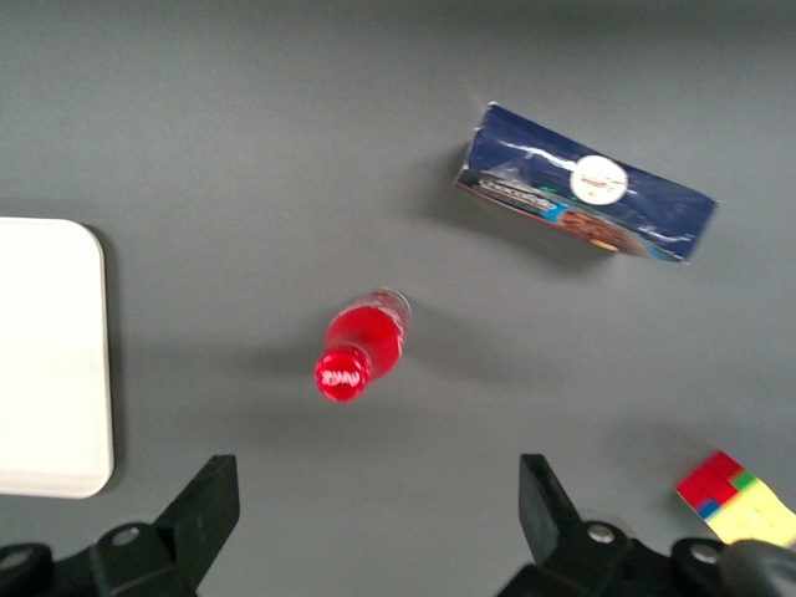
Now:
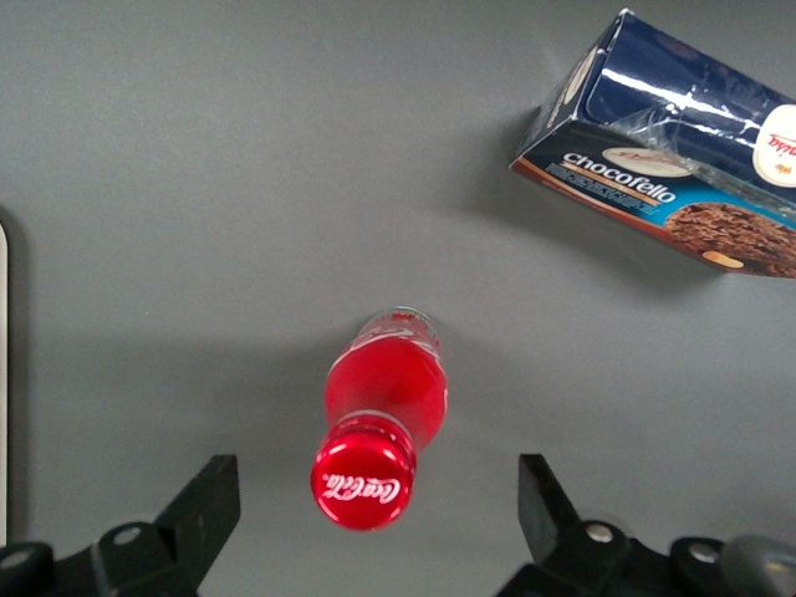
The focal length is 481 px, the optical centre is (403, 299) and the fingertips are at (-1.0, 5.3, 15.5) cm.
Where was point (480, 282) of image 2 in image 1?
[437, 268]
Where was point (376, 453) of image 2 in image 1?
[349, 362]
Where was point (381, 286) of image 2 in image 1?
[366, 274]
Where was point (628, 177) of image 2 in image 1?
[522, 194]
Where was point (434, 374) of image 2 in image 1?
[393, 329]
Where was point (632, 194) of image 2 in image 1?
[530, 204]
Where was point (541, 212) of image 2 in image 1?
[478, 215]
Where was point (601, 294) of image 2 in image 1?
[524, 272]
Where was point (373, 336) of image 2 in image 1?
[354, 306]
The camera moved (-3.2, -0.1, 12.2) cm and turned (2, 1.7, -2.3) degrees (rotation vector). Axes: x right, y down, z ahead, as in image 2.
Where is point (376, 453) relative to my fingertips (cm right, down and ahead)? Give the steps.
In image 1: (349, 362)
Lens distortion: small
Corrected for the turn = (349, 362) rotated by (-2, -1.7, 2.3) degrees = (331, 377)
Parallax in y = 377 - 453 = -76 px
Pixels from centre = 377 - 299 = 78 px
Depth = (focal length * move down - pixels from centre * move ahead) / parallax = (481 * (-0.1) - 78 * 12.2) / (-76) = (-48.1 - 951.6) / (-76) = -999.7 / (-76) = 13.2 cm
Right of the camera = (x - centre x) * depth / focal length = (376 - 403) * 13.2 / 481 = -0.7 cm
Down from the camera = (y - centre y) * depth / focal length = (453 - 299) * 13.2 / 481 = 4.2 cm
From the fingertips = (right, down, depth) - fingertips = (-0.7, 4.2, 13.2) - (-1.0, 5.3, 15.5) = (0.3, -1.1, -2.3) cm
Between the fingers? maybe
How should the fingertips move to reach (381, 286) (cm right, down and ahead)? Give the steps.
In image 1: (366, 274)
Lens distortion: small
Corrected for the turn = (366, 274) rotated by (-2, -1.7, 2.3) degrees = (352, 289)
Parallax in x = 352 - 381 = -29 px
Pixels from centre = 352 - 403 = -51 px
Depth = (focal length * move right - pixels from centre * move ahead) / parallax = (481 * (-3.2) - (-51) * 12.2) / (-29) = (-1539.2 - (-622.2)) / (-29) = -917 / (-29) = 31.6 cm
Right of the camera = (x - centre x) * depth / focal length = (381 - 403) * 31.6 / 481 = -1.4 cm
Down from the camera = (y - centre y) * depth / focal length = (286 - 299) * 31.6 / 481 = -0.9 cm
From the fingertips = (right, down, depth) - fingertips = (-1.4, -0.9, 31.6) - (-1.0, 5.3, 15.5) = (-0.4, -6.2, 16.1) cm
Between the fingers? no
